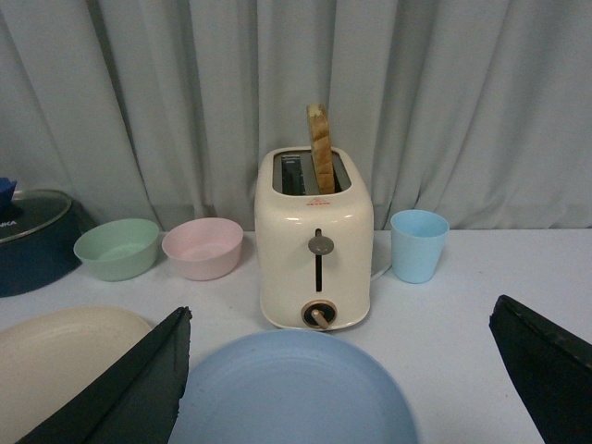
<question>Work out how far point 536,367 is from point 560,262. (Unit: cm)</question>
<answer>57.4cm.</answer>
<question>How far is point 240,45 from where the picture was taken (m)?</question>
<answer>0.458m.</answer>
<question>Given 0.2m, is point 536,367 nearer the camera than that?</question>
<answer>Yep.</answer>
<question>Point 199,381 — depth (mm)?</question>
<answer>356mm.</answer>
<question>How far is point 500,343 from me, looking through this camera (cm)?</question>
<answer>9.6cm.</answer>
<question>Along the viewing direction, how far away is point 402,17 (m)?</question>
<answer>0.445m.</answer>
